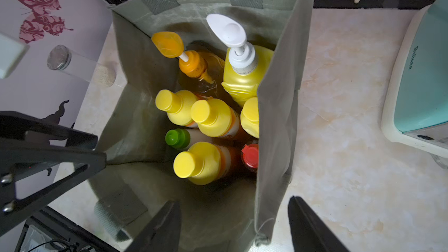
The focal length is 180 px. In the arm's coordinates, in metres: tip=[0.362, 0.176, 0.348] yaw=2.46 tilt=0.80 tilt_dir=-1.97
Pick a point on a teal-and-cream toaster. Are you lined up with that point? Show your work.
Teal-and-cream toaster: pixel (438, 79)
Spot straight below the gripper: (275, 176)
Gap right in the picture ≈ 0.244 m
Gap up in the picture ≈ 0.133 m
Picture right, in the arm's axes = (cos(yaw), sin(yaw)) = (cos(2.46), sin(2.46)) = (-0.777, 0.630)
Picture up, in the arm's axes = (-sin(yaw), cos(yaw)) = (-0.630, -0.777)
Move = gap right × picture right + gap up × picture up = 0.244 × (-0.777, 0.630) + 0.133 × (-0.630, -0.777) = (-0.273, 0.050) m
New position = tip + move = (0.362, 0.176) + (-0.273, 0.050) = (0.089, 0.226) m
Distance to move = √((-0.273)² + 0.050²) = 0.278 m
Lined up (within 0.02 m)? 0.278 ≥ 0.02, so no
